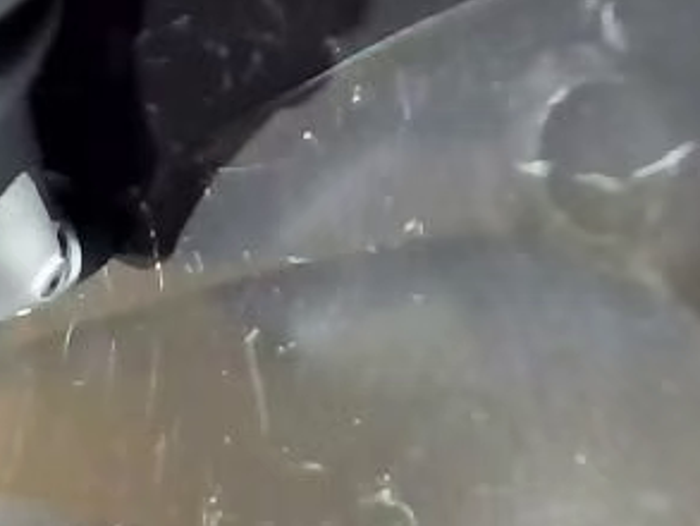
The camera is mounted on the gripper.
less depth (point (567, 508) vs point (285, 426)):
Point (567, 508)
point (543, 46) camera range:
3.5 in
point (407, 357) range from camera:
3.7 in
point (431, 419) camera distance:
3.6 in
